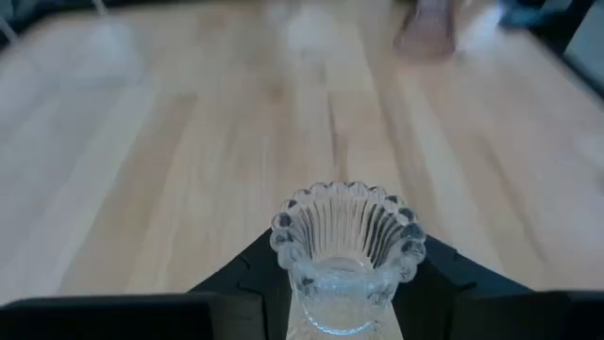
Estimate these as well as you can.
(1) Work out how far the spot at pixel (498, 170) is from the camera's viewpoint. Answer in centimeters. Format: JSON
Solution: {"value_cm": 22.4}
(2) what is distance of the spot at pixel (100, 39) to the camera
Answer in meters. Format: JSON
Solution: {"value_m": 0.449}
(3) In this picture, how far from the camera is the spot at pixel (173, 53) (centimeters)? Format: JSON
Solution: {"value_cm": 39.9}
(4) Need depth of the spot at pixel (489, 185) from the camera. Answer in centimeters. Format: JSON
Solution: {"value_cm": 21.6}
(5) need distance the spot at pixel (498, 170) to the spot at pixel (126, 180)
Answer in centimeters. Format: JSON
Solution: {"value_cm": 29.4}
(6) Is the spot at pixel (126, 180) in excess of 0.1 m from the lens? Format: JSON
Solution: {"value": true}
